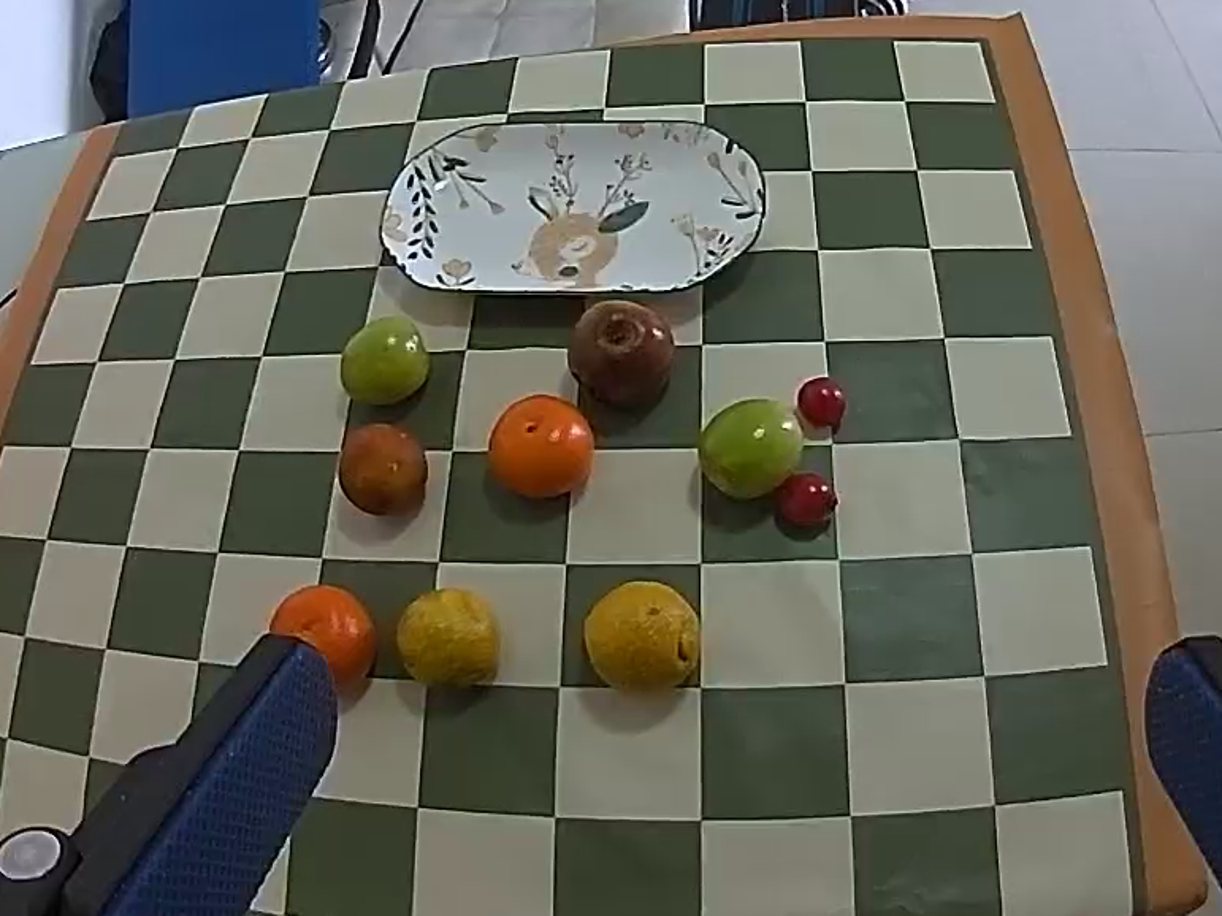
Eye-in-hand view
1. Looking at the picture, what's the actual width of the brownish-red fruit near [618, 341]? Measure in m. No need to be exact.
0.06 m
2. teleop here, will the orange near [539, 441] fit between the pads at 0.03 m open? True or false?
false
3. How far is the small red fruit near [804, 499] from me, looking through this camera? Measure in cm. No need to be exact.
56 cm
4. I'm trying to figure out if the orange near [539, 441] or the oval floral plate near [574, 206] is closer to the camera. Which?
the orange
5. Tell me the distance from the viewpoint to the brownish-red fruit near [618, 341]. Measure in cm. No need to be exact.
59 cm
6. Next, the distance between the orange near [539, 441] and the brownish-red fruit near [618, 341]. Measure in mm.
78 mm
